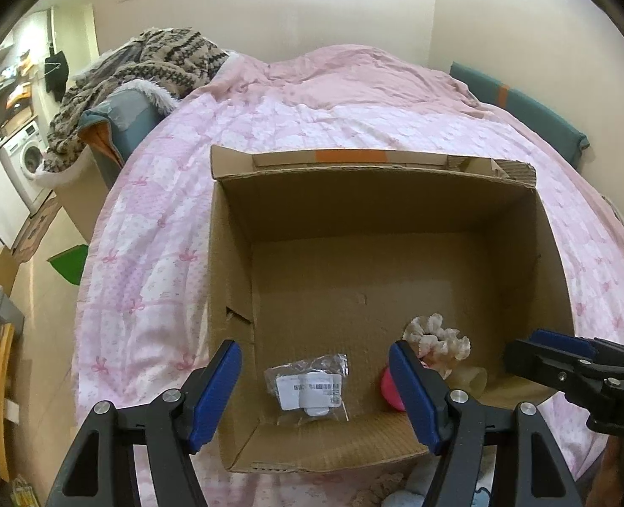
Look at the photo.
Comparing how far the pink quilt located at [157, 248] and the open cardboard box located at [229, 257] are from the camera, the farther is the pink quilt.
The white scrunchie located at [436, 341] lies at roughly 19.8 cm from the camera.
Relative to the camera, the spot at pixel [200, 123] sits at a depth of 49.3 cm.
The direct distance between the pink quilt located at [157, 248] and the white scrunchie located at [436, 341] works out to 33.2 cm.
The straight-line distance between the open cardboard box located at [229, 257] and the spot at pixel [94, 237] is 27.0 cm.
The 3D distance between the spot at pixel [499, 326] and the spot at pixel [180, 307] comes to 35.5 cm.
The camera sees the spot at pixel [263, 254] at a depth of 25.5 cm.
